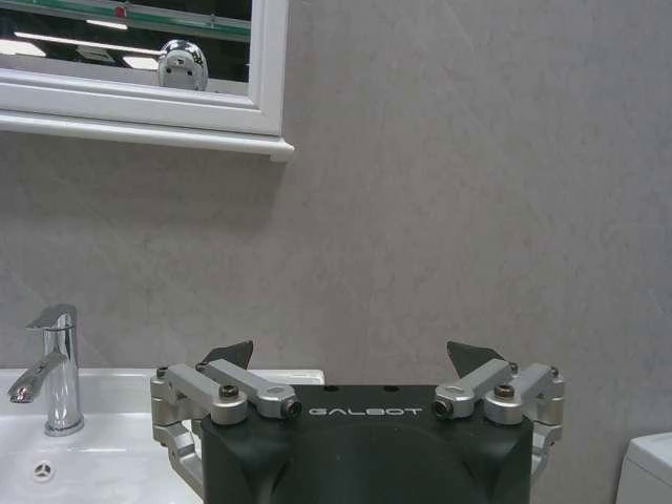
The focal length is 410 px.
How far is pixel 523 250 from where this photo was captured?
0.76 meters

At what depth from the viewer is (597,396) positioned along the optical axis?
2.810 feet

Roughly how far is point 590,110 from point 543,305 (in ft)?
1.22

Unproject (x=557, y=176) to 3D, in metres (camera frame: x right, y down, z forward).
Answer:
(0.426, -0.147, 0.746)

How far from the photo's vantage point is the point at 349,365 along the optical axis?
0.74m

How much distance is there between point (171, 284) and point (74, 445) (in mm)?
263

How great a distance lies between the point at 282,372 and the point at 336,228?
267 millimetres

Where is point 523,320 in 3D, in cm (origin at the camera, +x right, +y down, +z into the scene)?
(38.4, 12.8, 79.2)

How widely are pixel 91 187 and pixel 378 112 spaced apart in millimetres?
469

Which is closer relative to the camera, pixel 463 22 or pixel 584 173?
pixel 463 22

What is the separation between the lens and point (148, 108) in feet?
1.74

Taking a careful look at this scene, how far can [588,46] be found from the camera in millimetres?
712

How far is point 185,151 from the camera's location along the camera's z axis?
0.64 m

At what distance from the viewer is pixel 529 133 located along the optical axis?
0.72 meters

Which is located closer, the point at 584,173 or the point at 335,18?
the point at 335,18

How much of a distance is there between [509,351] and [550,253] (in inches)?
8.15

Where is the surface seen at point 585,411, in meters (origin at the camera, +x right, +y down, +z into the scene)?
(0.552, 0.333, 0.857)

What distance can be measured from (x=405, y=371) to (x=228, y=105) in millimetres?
547

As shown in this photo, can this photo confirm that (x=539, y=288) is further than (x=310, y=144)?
Yes

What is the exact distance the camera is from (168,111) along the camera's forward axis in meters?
0.54

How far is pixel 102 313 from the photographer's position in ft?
2.13
